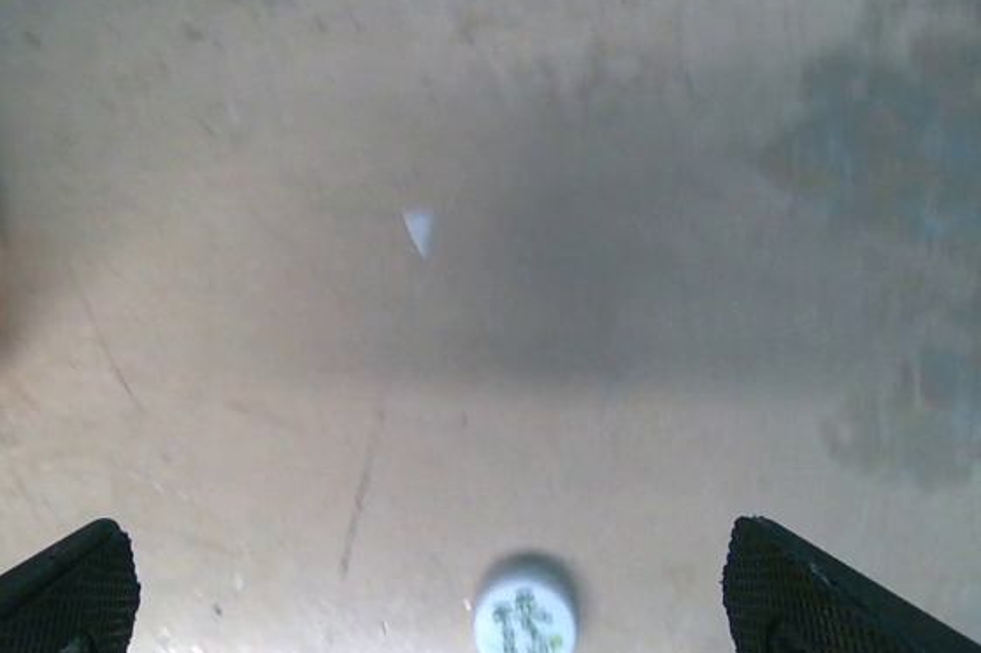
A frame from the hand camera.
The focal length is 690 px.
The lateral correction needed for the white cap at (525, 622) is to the right.
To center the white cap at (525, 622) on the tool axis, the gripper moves 2.7 centimeters to the right and 9.0 centimeters down.
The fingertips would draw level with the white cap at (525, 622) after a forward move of 6.2 centimeters.
